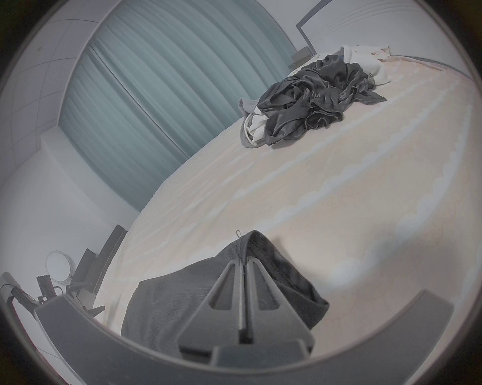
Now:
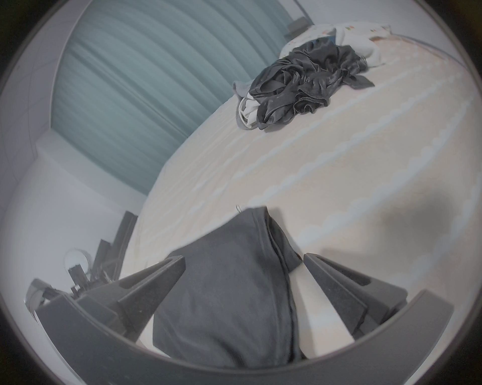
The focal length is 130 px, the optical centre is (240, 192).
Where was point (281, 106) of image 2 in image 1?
[292, 120]
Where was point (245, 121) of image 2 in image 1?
[251, 138]
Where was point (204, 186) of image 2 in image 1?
[198, 205]
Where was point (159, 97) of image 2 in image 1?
[166, 115]
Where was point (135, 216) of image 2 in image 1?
[125, 232]
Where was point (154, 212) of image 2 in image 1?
[142, 229]
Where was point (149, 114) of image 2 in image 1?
[154, 131]
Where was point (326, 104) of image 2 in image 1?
[341, 119]
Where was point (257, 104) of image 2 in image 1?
[266, 118]
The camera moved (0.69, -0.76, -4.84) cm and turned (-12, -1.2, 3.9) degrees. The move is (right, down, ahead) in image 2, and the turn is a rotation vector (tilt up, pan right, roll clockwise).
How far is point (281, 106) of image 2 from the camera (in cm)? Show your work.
Match in image 1: (292, 120)
Lens distortion: too large to triangulate
Depth ≈ 22.1 cm
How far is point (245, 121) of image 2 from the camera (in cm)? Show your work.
Match in image 1: (251, 138)
Lens distortion: too large to triangulate
Depth ≈ 32.2 cm
